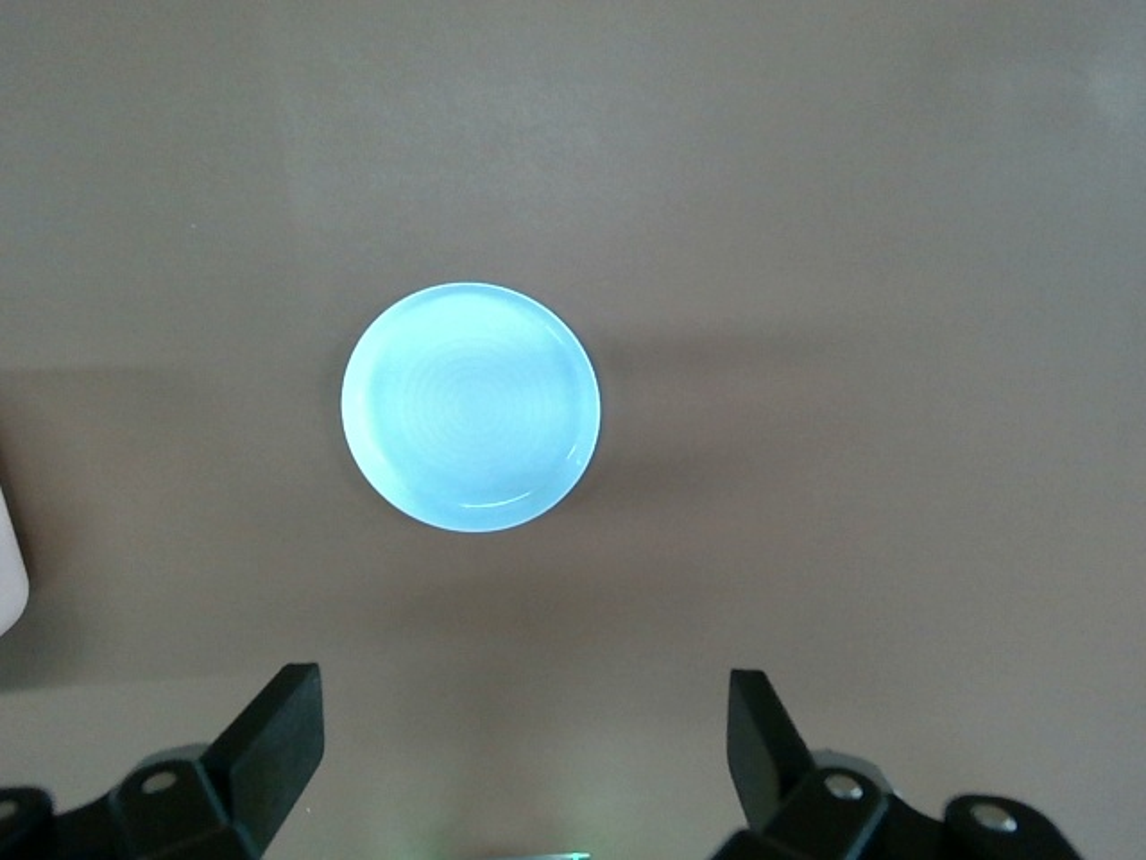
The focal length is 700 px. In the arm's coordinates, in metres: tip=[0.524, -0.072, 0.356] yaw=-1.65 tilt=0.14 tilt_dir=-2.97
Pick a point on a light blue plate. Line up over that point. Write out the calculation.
Light blue plate: pixel (471, 398)
Where the gripper would land: (540, 393)
Error right in the image ≈ -0.050 m
Error up in the image ≈ -0.002 m
Image right, in the arm's axes = (cos(yaw), sin(yaw)) = (cos(-1.65), sin(-1.65)) = (-0.079, -0.997)
Image up, in the arm's axes = (-sin(yaw), cos(yaw)) = (0.997, -0.079)
Move = error right × image right + error up × image up = -0.050 × (-0.079, -0.997) + (-0.002) × (0.997, -0.079) = (0.002, 0.050) m
New position = tip + move = (0.524, -0.072) + (0.002, 0.050) = (0.526, -0.022) m
Distance to move = √(0.002² + 0.050²) = 0.050 m
Already lined up (within 0.02 m)? 0.050 ≥ 0.02, so no
